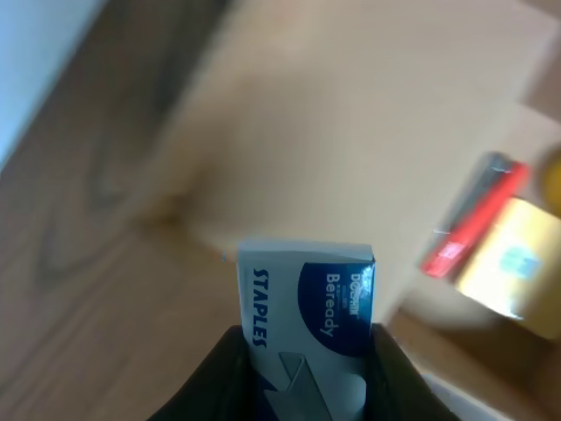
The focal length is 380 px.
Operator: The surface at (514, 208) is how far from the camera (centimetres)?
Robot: Approximately 26.1 cm.
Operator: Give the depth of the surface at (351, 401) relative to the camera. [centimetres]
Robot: Somewhere near 8.0 cm.
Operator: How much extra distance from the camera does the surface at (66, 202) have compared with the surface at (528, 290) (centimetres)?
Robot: About 9.2 cm further away.
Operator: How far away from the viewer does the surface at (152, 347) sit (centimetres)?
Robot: About 33.8 cm from the camera.
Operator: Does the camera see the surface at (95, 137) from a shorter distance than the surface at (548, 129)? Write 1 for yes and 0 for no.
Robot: 0
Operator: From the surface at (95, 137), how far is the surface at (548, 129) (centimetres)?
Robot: It comes to 37.0 cm.
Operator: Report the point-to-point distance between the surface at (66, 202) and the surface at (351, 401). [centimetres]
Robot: Estimated: 34.7 cm.
